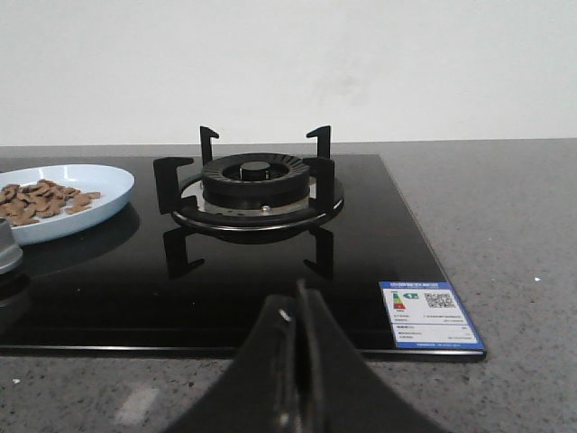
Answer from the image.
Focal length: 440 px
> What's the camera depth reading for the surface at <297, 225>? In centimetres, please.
~39.2cm
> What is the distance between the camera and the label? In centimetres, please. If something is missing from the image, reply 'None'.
~26.7cm
